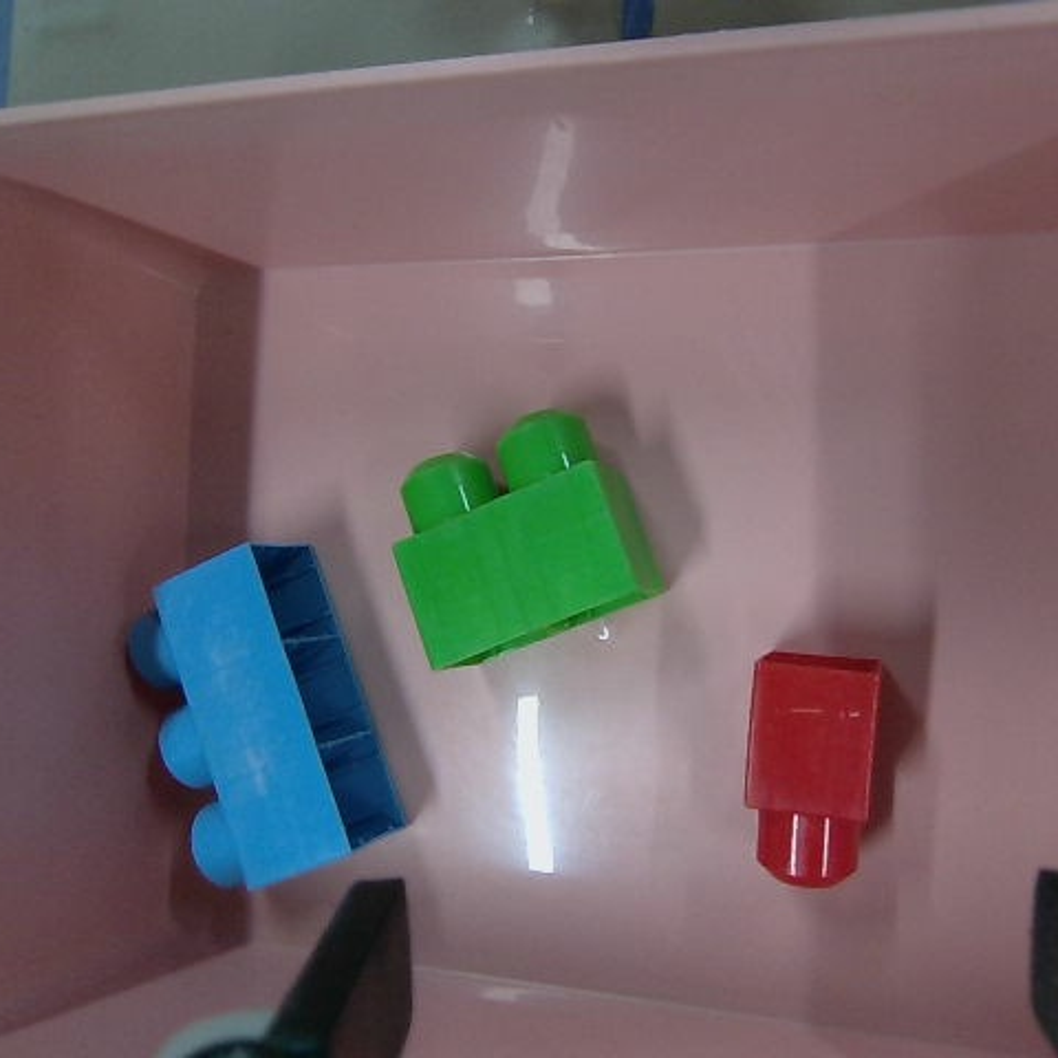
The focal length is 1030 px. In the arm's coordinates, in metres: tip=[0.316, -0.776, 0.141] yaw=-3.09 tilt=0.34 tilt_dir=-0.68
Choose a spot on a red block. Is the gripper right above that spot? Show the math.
Red block: pixel (814, 704)
Spot straight below the gripper: (792, 801)
Error right in the picture ≈ 0.006 m
Error up in the picture ≈ 0.025 m
Picture right, in the arm's axes = (cos(yaw), sin(yaw)) = (cos(-3.09), sin(-3.09)) = (-0.999, -0.052)
Picture up, in the arm's axes = (-sin(yaw), cos(yaw)) = (0.052, -0.999)
Move = error right × picture right + error up × picture up = 0.006 × (-0.999, -0.052) + 0.025 × (0.052, -0.999) = (-0.005, -0.025) m
Target = tip + move = (0.316, -0.776) + (-0.005, -0.025) = (0.311, -0.801) m
Length of the move = √((-0.005)² + (-0.025)²) = 0.025 m
Lined up (within 0.02 m)? 0.025 ≥ 0.02, so no
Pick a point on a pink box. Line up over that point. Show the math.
Pink box: pixel (935, 318)
Spot straight below the gripper: (792, 801)
Error right in the picture ≈ 0.042 m
Error up in the picture ≈ 0.128 m
Picture right, in the arm's axes = (cos(yaw), sin(yaw)) = (cos(-3.09), sin(-3.09)) = (-0.999, -0.052)
Picture up, in the arm's axes = (-sin(yaw), cos(yaw)) = (0.052, -0.999)
Move = error right × picture right + error up × picture up = 0.042 × (-0.999, -0.052) + 0.128 × (0.052, -0.999) = (-0.035, -0.130) m
Target = tip + move = (0.316, -0.776) + (-0.035, -0.130) = (0.281, -0.906) m
Length of the move = √((-0.035)² + (-0.130)²) = 0.135 m
Lined up already (within 0.02 m)? 0.135 ≥ 0.02, so no
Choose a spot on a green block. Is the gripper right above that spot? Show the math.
Green block: pixel (525, 563)
Spot straight below the gripper: (792, 801)
Error right in the picture ≈ -0.069 m
Error up in the picture ≈ 0.063 m
Picture right, in the arm's axes = (cos(yaw), sin(yaw)) = (cos(-3.09), sin(-3.09)) = (-0.999, -0.052)
Picture up, in the arm's axes = (-sin(yaw), cos(yaw)) = (0.052, -0.999)
Move = error right × picture right + error up × picture up = -0.069 × (-0.999, -0.052) + 0.063 × (0.052, -0.999) = (0.072, -0.059) m
Target = tip + move = (0.316, -0.776) + (0.072, -0.059) = (0.388, -0.835) m
Length of the move = √(0.072² + (-0.059)²) = 0.093 m
Lined up (within 0.02 m)? 0.093 ≥ 0.02, so no
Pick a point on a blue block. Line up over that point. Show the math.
Blue block: pixel (274, 728)
Spot straight below the gripper: (792, 801)
Error right in the picture ≈ -0.148 m
Error up in the picture ≈ 0.018 m
Picture right, in the arm's axes = (cos(yaw), sin(yaw)) = (cos(-3.09), sin(-3.09)) = (-0.999, -0.052)
Picture up, in the arm's axes = (-sin(yaw), cos(yaw)) = (0.052, -0.999)
Move = error right × picture right + error up × picture up = -0.148 × (-0.999, -0.052) + 0.018 × (0.052, -0.999) = (0.149, -0.010) m
Target = tip + move = (0.316, -0.776) + (0.149, -0.010) = (0.465, -0.786) m
Length of the move = √(0.149² + (-0.010)²) = 0.149 m
Lined up already (within 0.02 m)? 0.149 ≥ 0.02, so no
